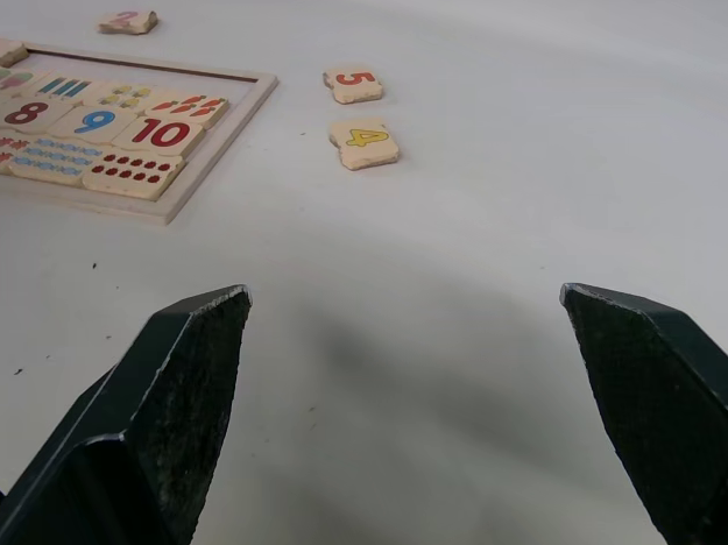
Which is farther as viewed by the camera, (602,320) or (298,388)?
(298,388)

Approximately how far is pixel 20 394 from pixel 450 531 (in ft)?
0.410

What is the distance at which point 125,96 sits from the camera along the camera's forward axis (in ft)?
0.776

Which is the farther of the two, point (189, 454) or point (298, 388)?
point (298, 388)

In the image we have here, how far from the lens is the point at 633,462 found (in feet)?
0.254

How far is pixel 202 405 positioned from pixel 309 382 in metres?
0.061

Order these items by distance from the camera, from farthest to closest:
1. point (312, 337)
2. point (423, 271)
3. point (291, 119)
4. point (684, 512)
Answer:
1. point (291, 119)
2. point (423, 271)
3. point (312, 337)
4. point (684, 512)

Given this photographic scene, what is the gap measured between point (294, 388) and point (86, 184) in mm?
133

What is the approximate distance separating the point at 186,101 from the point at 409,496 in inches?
8.45

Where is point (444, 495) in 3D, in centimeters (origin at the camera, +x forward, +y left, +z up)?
(11.5, -2.0, -5.7)

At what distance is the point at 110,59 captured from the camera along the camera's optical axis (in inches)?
10.52

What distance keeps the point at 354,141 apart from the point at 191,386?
0.163 m

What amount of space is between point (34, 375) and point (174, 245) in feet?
0.203

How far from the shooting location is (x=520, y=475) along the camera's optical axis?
4.58 inches

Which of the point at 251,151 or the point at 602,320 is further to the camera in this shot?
the point at 251,151

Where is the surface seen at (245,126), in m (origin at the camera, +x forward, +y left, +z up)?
(0.226, 0.060, 0.073)

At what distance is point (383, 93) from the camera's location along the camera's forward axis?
25.2 cm

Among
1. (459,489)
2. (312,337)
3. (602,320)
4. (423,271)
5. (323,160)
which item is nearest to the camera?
(602,320)

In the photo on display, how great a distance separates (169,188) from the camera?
191mm

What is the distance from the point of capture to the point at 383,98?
0.248 meters

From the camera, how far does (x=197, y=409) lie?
73 millimetres

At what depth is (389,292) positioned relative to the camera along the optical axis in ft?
0.519

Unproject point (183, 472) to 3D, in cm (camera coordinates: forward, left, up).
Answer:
(6.8, 2.7, -3.0)
